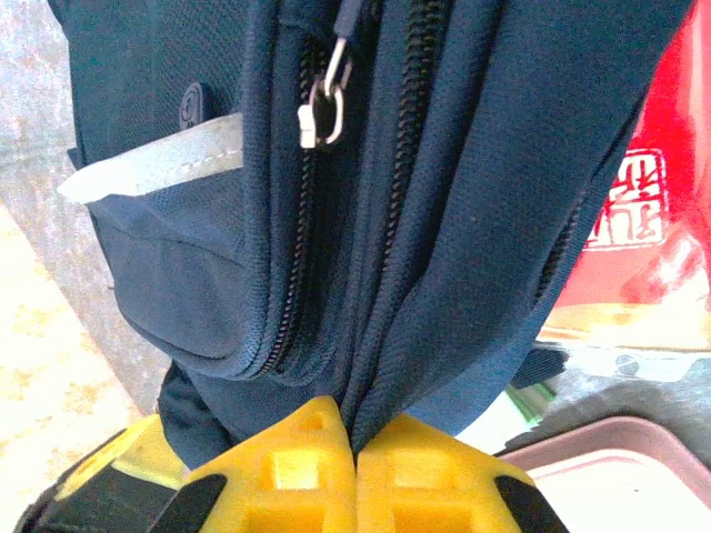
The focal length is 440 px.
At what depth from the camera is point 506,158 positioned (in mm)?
66

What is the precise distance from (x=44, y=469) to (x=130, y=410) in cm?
13.0

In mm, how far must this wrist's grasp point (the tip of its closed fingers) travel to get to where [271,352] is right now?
29

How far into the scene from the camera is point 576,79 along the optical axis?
0.063 metres

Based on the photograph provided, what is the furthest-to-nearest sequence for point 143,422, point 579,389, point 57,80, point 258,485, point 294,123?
point 57,80 → point 143,422 → point 579,389 → point 294,123 → point 258,485

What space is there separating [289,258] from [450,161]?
1.71 inches

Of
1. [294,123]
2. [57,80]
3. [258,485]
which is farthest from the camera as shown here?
[57,80]

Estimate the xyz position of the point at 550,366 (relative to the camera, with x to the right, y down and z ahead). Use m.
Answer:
(0.089, 0.049, 0.201)

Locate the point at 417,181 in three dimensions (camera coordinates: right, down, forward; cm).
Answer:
(0.9, -1.3, 7.1)

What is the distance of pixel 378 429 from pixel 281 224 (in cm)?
4.6

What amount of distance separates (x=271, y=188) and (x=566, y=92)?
5.7 cm

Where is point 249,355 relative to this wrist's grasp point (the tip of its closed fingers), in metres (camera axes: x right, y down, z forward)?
(-0.028, -0.012, 0.016)

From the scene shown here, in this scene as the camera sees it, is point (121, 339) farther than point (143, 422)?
Yes

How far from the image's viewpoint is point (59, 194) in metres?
0.484

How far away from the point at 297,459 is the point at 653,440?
0.176 metres

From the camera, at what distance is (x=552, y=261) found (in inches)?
3.10

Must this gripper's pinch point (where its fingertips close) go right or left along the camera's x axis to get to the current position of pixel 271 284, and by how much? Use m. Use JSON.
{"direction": "left", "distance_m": 0.020}

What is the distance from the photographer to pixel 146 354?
52.5cm

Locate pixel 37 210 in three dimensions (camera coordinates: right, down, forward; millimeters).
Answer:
(-411, -67, 548)

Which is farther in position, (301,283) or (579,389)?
(579,389)

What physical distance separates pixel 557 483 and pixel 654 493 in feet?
0.131

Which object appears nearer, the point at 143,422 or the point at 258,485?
the point at 258,485

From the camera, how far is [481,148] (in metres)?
0.067

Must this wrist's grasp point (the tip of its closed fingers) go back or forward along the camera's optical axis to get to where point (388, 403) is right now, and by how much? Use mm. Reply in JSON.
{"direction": "back", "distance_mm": 21}

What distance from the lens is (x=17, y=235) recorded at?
0.691 meters

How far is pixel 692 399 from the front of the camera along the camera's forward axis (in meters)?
0.177

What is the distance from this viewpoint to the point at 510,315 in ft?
0.250
